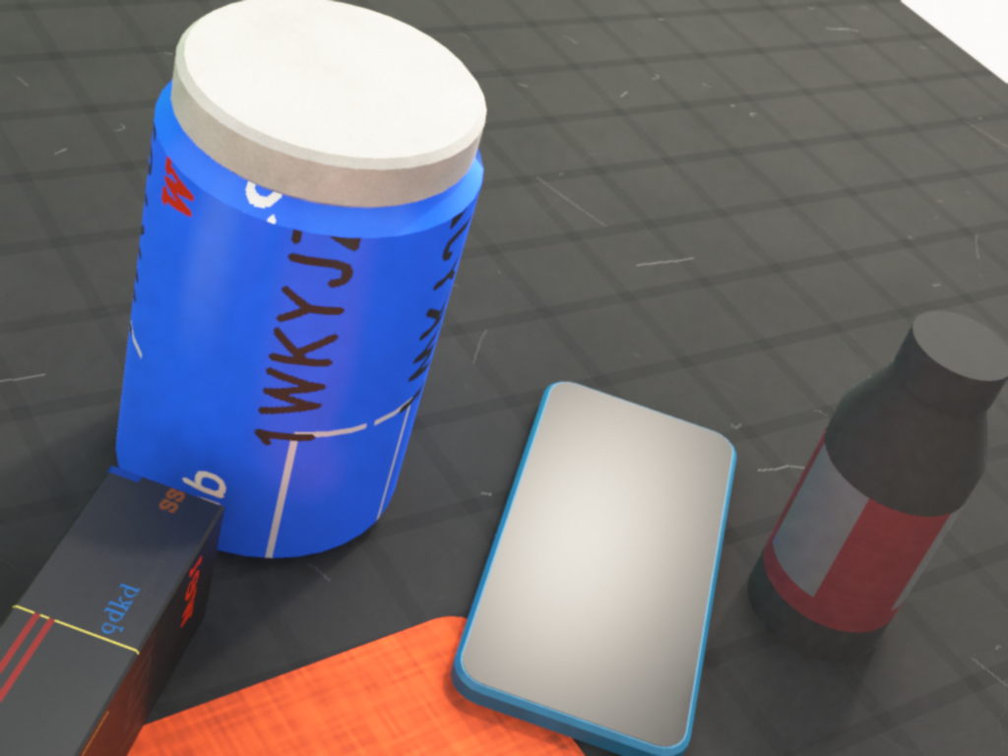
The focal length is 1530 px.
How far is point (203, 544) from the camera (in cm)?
39.4
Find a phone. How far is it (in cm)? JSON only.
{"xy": [601, 576], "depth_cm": 47.3}
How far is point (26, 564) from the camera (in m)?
0.433
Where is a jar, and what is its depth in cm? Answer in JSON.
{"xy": [295, 265], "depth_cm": 38.0}
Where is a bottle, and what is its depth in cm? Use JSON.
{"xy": [880, 490], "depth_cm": 43.7}
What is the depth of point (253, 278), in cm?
38.4
